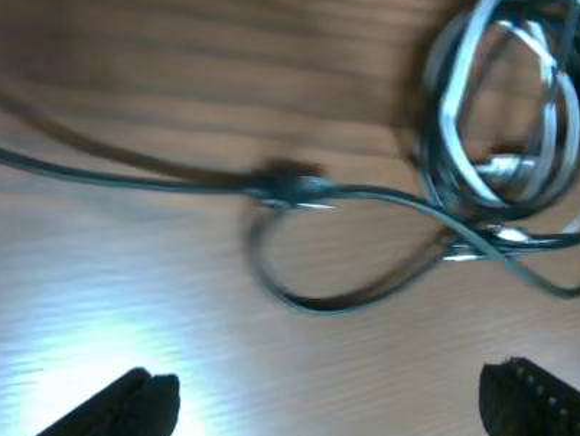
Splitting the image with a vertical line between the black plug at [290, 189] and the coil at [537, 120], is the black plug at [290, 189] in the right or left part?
Left.
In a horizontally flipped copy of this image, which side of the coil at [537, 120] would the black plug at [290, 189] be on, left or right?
Right.
